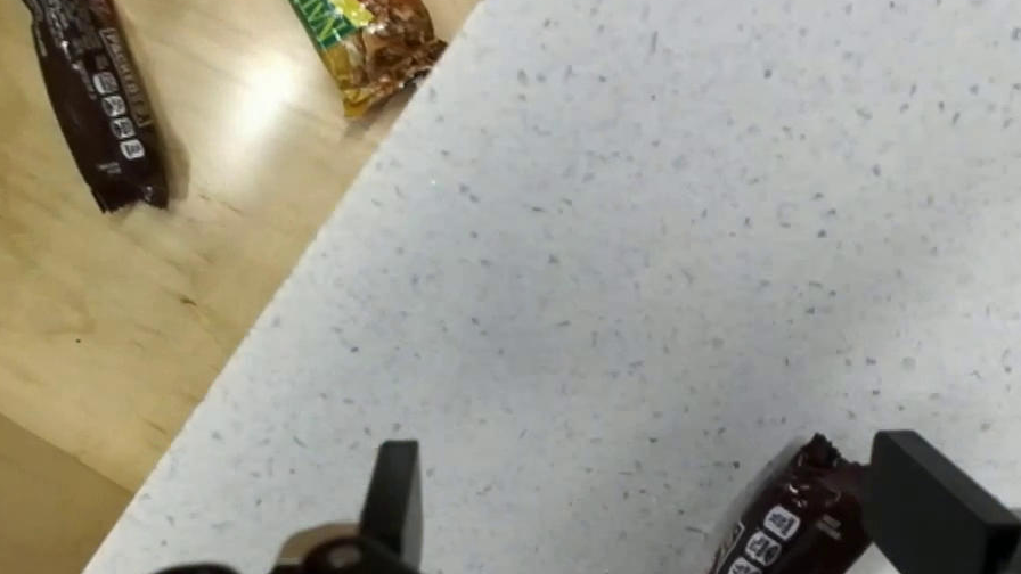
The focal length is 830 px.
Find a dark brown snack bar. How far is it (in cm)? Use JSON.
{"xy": [88, 68], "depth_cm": 31.1}
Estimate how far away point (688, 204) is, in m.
0.207
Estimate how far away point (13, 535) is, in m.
0.347
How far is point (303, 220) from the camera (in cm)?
36.2
